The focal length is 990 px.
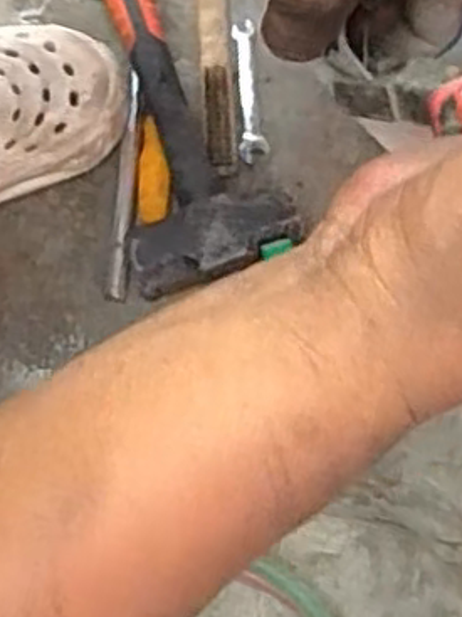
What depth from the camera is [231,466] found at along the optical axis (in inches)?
8.86

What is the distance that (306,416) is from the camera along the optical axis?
0.226m

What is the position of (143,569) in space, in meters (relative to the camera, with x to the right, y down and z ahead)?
(-0.020, 0.060, 0.226)

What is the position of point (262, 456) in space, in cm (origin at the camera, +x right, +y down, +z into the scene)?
(0.7, 3.4, 22.5)

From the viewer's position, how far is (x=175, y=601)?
0.236m

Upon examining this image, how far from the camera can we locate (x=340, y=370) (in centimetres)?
22.5

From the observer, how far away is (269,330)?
0.769ft

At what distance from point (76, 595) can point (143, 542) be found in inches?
0.77

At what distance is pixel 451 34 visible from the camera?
0.365 meters

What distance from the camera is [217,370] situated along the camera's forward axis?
234mm

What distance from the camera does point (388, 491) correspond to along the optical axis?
2.286 ft

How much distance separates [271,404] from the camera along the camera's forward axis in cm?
22.6

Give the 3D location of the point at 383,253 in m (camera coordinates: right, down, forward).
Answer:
(0.036, -0.013, 0.228)

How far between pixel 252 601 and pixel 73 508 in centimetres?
49.0

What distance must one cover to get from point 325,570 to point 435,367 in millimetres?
496
